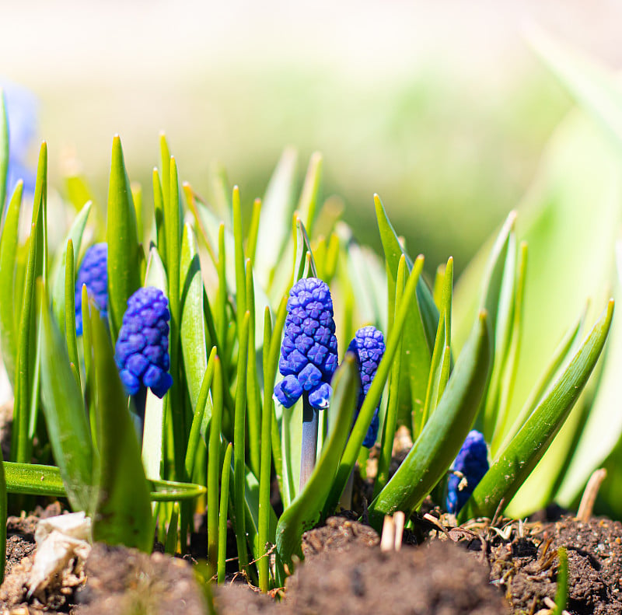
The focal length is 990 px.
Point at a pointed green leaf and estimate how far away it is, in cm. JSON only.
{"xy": [29, 324], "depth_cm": 23.7}
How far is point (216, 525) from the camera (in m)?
0.229
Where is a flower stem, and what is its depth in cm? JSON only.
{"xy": [308, 440], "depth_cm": 22.6}
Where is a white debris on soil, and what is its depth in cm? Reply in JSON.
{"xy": [59, 548], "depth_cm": 21.9}
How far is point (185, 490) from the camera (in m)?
0.213
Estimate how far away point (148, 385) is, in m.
0.224
